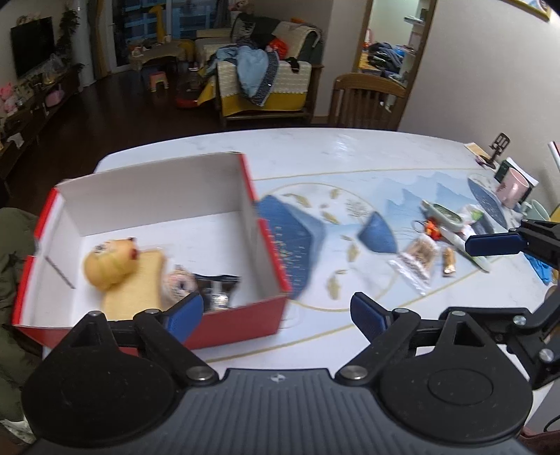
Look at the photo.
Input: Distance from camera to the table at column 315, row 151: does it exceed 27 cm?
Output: Yes
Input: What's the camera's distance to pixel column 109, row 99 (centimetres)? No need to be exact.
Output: Somewhere near 243 cm.
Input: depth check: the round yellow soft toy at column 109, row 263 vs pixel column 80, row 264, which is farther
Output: It's pixel column 80, row 264.
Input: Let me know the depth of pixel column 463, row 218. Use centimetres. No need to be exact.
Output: About 44 cm.
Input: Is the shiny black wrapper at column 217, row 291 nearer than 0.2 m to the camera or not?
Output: No
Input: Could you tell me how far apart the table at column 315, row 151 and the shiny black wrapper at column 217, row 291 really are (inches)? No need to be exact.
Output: Roughly 16 in.
